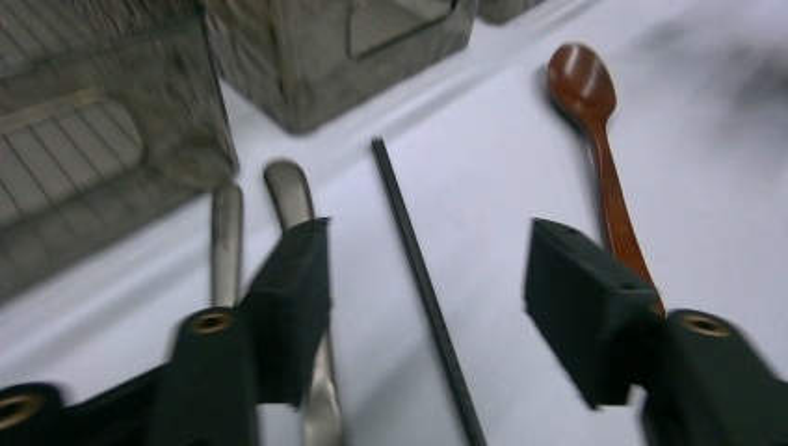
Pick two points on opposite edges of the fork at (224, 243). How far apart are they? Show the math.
True size ≈ 1.2 cm
Opposite edges: (212, 243), (242, 243)
Apparent size = 242 - 212 = 30 px
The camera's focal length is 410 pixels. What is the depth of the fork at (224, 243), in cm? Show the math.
Distance = focal length × true size / apparent size = 410 × 1.2 / 30 = 16.4 cm
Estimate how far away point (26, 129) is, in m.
0.19
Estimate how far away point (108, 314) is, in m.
0.15
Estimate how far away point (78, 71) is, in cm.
11.5
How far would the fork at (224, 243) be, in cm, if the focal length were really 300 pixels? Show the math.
Distance = focal length × true size / apparent size = 300 × 1.2 / 30 = 12.0 cm
